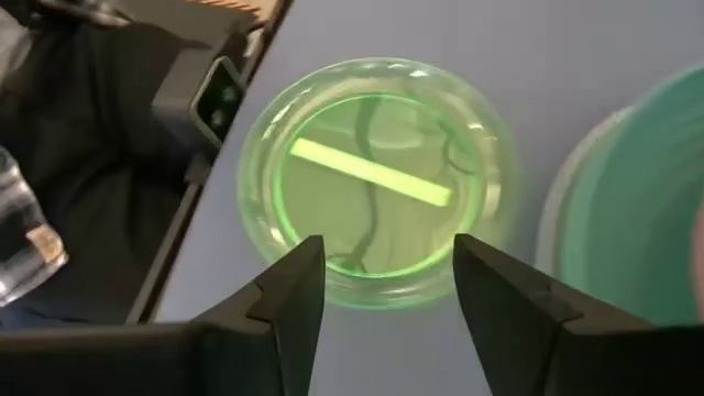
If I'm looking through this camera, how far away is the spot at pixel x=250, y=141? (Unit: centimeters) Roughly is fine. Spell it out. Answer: twenty-one centimetres
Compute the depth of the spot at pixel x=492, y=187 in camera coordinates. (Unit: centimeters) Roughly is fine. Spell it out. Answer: twenty centimetres
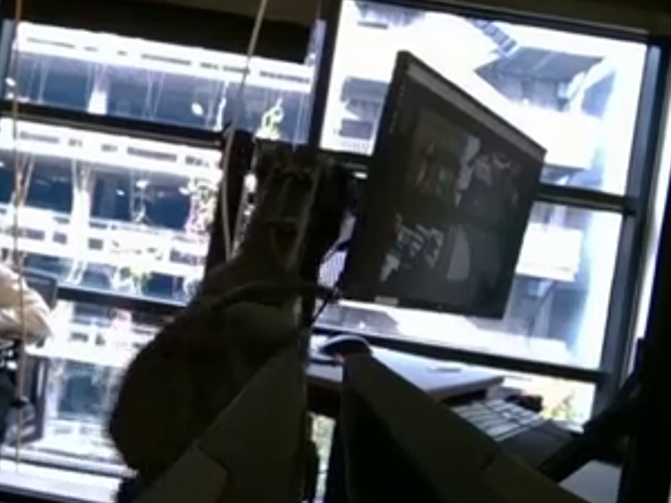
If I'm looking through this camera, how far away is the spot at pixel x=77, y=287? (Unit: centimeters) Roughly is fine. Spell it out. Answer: three hundred eighteen centimetres
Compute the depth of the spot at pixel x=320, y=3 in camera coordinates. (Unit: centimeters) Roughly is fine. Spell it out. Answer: three hundred twenty-seven centimetres
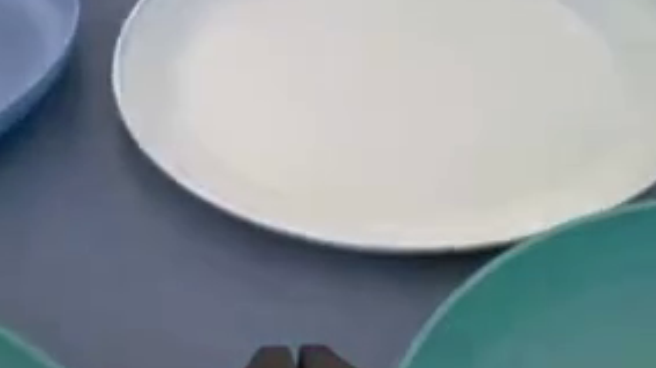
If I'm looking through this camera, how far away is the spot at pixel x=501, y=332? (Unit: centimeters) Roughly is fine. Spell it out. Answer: twenty-five centimetres
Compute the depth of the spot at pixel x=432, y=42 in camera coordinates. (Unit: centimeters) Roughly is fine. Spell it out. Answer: thirty-eight centimetres
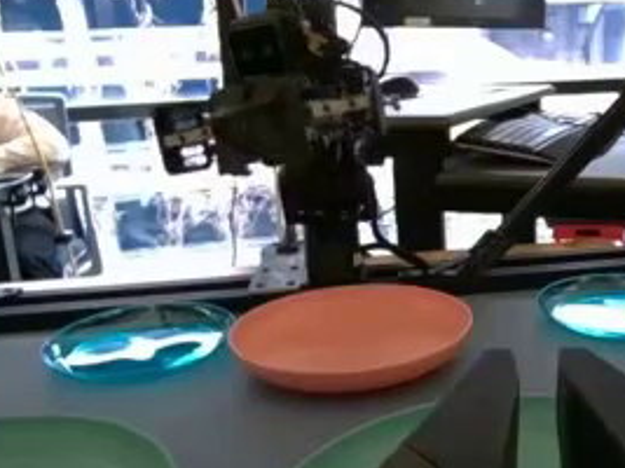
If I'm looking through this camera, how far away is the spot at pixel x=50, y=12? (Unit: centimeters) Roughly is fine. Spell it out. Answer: three hundred seventeen centimetres
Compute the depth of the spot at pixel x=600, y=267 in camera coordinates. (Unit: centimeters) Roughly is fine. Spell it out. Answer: seventy-six centimetres
